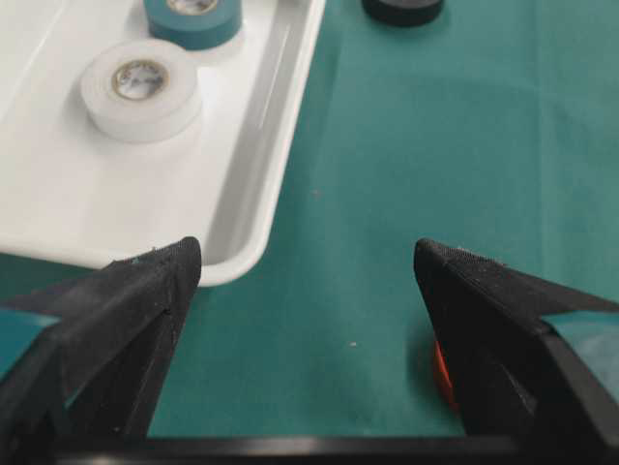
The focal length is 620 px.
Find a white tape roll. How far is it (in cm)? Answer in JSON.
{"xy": [140, 96], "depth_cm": 40.8}
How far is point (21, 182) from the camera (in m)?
0.384
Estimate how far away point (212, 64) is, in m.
0.441
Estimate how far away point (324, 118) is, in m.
0.421
